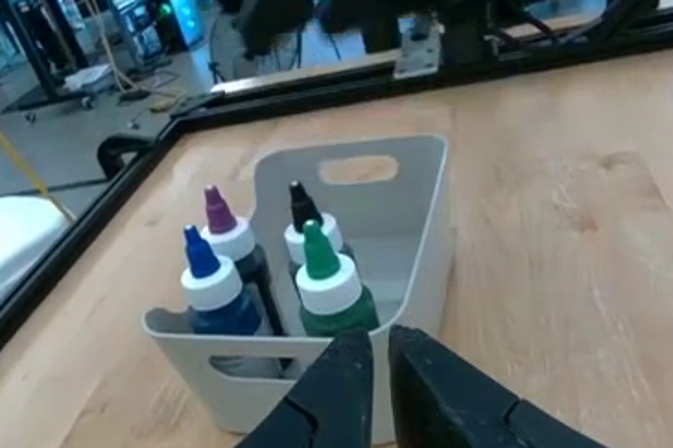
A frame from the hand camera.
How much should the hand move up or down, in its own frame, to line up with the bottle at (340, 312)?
Down: 2.6 inches.
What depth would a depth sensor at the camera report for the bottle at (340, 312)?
About 10.4 inches.
